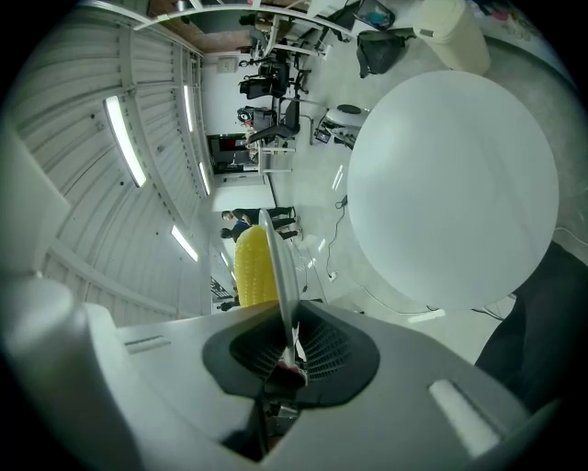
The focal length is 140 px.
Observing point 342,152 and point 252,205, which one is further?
point 252,205

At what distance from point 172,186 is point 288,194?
277.7cm

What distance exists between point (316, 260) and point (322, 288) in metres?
0.443

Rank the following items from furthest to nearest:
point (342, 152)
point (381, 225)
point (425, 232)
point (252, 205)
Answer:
point (252, 205) > point (342, 152) > point (381, 225) > point (425, 232)

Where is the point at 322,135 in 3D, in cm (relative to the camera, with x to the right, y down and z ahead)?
(21.1, -81.7, 100.4)

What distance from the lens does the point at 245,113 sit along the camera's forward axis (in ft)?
6.879

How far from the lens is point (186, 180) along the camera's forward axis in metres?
3.181

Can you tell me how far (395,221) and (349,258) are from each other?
1.211 meters

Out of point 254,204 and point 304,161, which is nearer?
point 304,161

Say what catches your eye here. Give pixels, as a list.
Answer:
- plate [277,262]

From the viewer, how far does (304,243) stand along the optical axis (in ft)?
8.617

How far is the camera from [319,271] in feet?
6.929

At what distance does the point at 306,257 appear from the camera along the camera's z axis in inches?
101.69

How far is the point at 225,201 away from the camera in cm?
439.8

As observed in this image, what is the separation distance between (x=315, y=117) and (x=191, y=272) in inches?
171.88

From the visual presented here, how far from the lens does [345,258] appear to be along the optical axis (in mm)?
1463

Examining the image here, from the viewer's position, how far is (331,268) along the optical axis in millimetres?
1772

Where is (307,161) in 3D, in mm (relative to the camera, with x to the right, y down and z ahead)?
(173, -1173, 2094)
